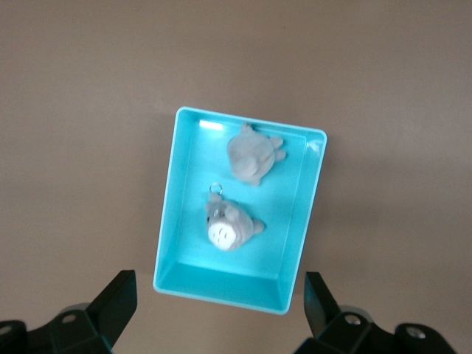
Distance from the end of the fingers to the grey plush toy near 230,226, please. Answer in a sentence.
The fingertips are 13.4 inches from the grey plush toy near 230,226.
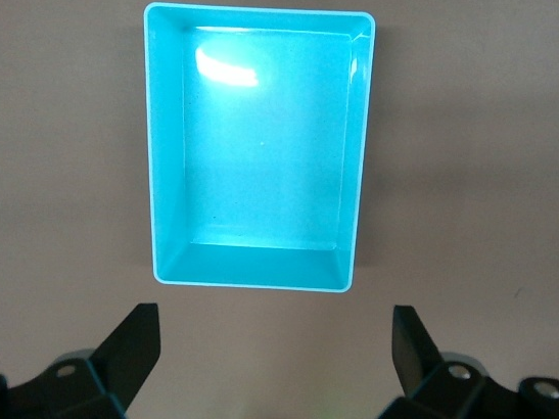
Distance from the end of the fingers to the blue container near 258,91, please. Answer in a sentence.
The fingertips are 16.0 inches from the blue container near 258,91.
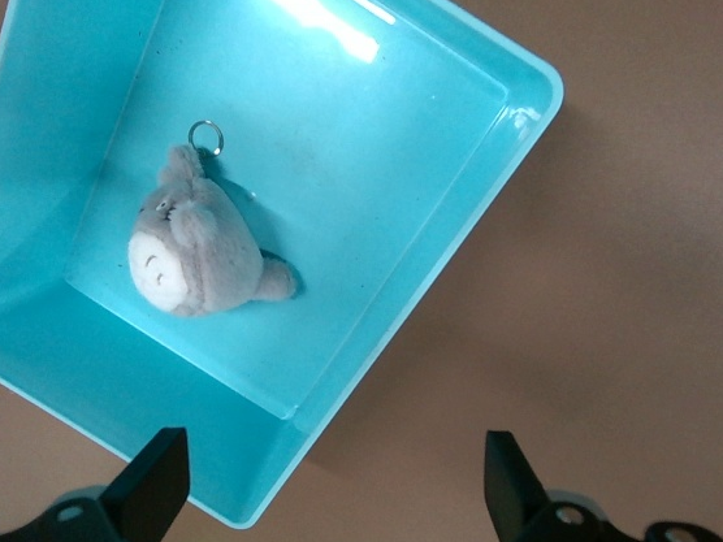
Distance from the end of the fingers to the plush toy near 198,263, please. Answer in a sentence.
The fingertips are 6.8 inches from the plush toy near 198,263.
